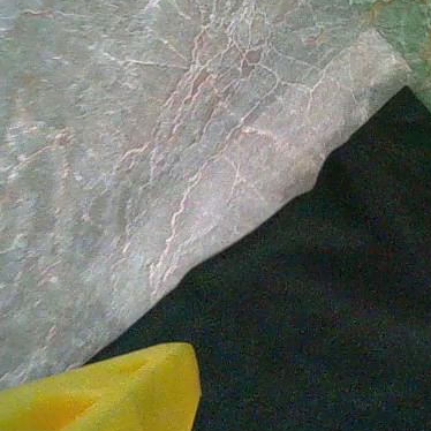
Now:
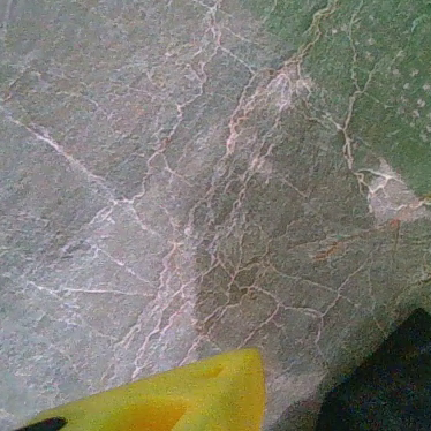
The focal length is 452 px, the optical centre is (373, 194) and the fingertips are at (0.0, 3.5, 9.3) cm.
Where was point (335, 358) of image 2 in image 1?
[321, 129]
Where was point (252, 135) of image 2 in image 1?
out of view
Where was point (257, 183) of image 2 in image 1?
out of view
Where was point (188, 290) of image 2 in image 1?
[211, 65]
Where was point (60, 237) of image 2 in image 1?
[125, 20]
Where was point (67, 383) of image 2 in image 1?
[130, 133]
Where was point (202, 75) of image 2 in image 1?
out of view
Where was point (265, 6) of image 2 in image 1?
out of view
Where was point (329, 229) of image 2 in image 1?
[317, 18]
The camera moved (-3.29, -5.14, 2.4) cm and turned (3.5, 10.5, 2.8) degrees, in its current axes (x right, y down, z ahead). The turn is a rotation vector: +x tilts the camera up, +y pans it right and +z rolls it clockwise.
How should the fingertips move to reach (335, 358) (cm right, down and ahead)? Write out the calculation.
In image 1: (321, 129)
Lens distortion: small
Corrected for the turn = (321, 129) rotated by (-3.5, -10.5, -2.8) degrees = (232, 160)
Parallax in y = 160 - 358 = -198 px
Pixels from centre = 160 - 194 = -34 px
Depth = (focal length · move down - pixels from centre · move ahead) / parallax = (452 · (-5.14) - (-34) · 2.4) / (-198) = (-2323.28 - (-81.6)) / (-198) = -2241.68 / (-198) = 11.3 cm
Right of the camera = (x - centre x) · depth / focal length = (335 - 373) · 11.3 / 452 = -1.0 cm
Down from the camera = (y - centre y) · depth / focal length = (358 - 194) · 11.3 / 452 = 4.1 cm
Offset = (right, down, depth) - fingertips = (-1.0, 4.1, 11.3) - (0.0, 3.5, 9.3) = (-1.0, 0.6, 2.0) cm
Would closing now pinch that exact spot? maybe
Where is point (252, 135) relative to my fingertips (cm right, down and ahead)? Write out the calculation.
In image 1: out of view, so can't triangulate
Depth ≈ 10.3 cm
Right of the camera = (x - centre x) · depth / focal length = (252 - 373) · 10.3 / 452 = -2.8 cm
Down from the camera = (y - centre y) · depth / focal length = (135 - 194) · 10.3 / 452 = -1.3 cm
Offset = (right, down, depth) - fingertips = (-2.8, -1.3, 10.3) - (0.0, 3.5, 9.3) = (-2.8, -4.8, 1.0) cm
Would closing now pinch that exact spot? no
